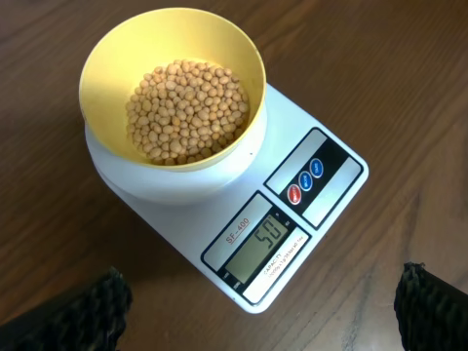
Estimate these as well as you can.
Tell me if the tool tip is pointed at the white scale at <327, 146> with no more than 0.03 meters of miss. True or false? False
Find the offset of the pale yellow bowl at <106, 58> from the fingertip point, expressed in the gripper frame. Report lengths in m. Left by 0.109 meters, up by 0.049 meters and forward by 0.158 meters
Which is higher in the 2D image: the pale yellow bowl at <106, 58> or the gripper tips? The pale yellow bowl at <106, 58>
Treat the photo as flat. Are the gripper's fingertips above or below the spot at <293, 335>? Above
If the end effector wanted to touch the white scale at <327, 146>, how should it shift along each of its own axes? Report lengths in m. Right by 0.051 meters, down by 0.022 meters and forward by 0.177 meters
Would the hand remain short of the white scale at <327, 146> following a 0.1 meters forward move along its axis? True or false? True
